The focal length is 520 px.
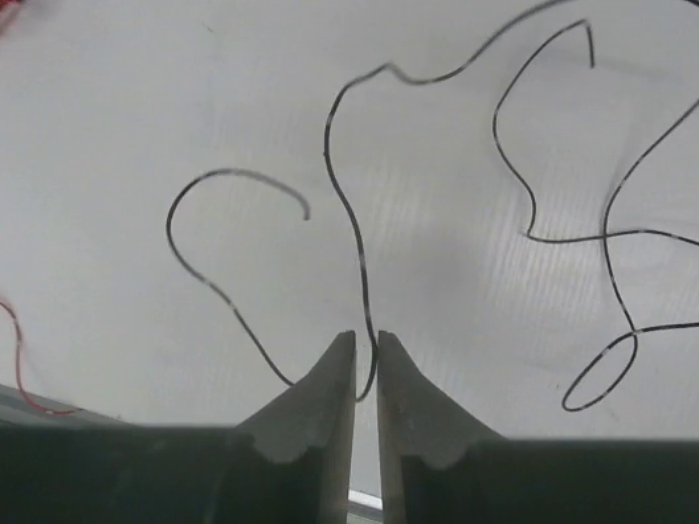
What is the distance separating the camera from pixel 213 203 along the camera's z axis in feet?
0.966

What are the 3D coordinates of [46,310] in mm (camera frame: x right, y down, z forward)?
(-184, 29, 320)

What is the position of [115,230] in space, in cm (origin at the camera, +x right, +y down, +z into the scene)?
(-13.6, -1.8, 30.7)

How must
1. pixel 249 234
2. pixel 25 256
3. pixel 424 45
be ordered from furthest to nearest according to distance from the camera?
pixel 25 256, pixel 249 234, pixel 424 45

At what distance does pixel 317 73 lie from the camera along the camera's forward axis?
279 millimetres

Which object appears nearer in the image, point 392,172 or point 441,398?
point 441,398

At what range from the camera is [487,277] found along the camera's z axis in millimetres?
268

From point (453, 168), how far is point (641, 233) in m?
0.100

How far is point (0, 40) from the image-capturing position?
31.2 centimetres

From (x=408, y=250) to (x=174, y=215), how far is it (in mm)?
135

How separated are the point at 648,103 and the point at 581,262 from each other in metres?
0.083

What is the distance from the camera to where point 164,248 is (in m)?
0.302

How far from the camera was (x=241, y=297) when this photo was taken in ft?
0.968

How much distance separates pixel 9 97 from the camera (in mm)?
314

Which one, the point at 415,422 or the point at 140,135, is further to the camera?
the point at 140,135

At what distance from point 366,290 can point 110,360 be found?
16.3cm

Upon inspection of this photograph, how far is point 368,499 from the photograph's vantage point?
0.289 metres
